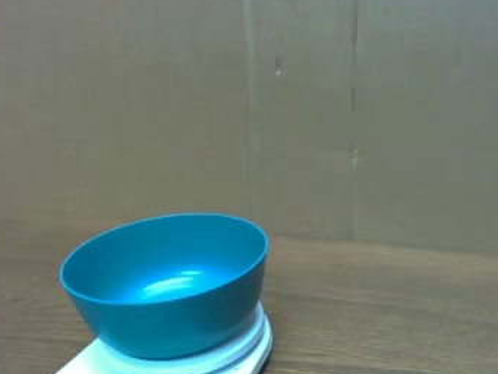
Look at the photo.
If you cut the photo in half but wanted to keep the part of the bowl at 161,279, which half would you throw away, left or right? Answer: right
To push the bowl at 161,279 aside, should the gripper travel along the left or right part of the frame? Answer: left
